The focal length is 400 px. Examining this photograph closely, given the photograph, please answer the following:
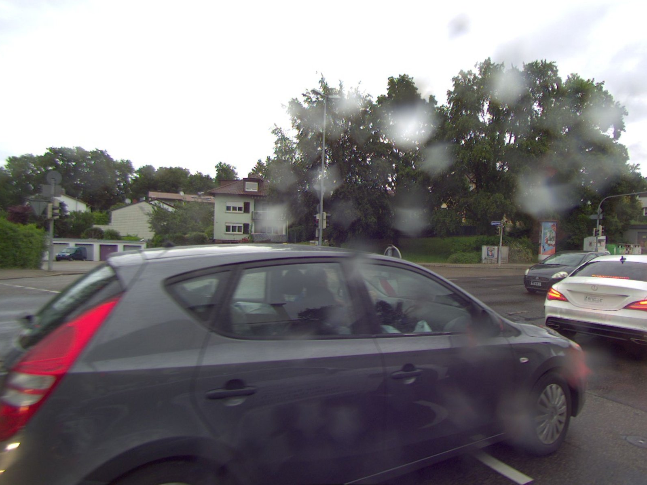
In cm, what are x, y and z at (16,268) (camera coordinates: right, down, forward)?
(-417, 35, 568)

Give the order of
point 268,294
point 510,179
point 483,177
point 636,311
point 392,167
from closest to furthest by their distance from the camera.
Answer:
point 268,294 → point 636,311 → point 510,179 → point 483,177 → point 392,167

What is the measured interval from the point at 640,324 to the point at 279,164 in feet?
98.8

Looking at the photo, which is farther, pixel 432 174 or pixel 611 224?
pixel 611 224

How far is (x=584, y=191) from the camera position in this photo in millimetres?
38687

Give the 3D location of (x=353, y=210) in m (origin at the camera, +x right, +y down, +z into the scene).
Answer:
(2.69, -2.75, 35.48)

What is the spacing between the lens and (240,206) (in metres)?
53.7

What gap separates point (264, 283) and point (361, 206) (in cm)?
3285

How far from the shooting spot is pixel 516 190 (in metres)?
30.9

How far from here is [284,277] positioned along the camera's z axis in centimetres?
277

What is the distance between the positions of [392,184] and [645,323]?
41660 mm

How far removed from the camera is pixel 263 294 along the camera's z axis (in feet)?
11.3

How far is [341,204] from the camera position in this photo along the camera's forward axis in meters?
36.1

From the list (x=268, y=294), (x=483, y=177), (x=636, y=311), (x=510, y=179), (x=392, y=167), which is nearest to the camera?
(x=268, y=294)

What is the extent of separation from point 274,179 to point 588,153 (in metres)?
28.1

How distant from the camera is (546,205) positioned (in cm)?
3095

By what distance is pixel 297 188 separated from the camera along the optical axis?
35365 mm

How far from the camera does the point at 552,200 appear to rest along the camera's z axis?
35831 millimetres

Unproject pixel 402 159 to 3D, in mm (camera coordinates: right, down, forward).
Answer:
(7829, -7892, 39203)

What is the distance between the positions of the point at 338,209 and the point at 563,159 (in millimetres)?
19921

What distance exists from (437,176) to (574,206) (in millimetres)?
14633

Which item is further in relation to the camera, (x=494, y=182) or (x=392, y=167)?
(x=392, y=167)

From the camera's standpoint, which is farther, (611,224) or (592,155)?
(611,224)
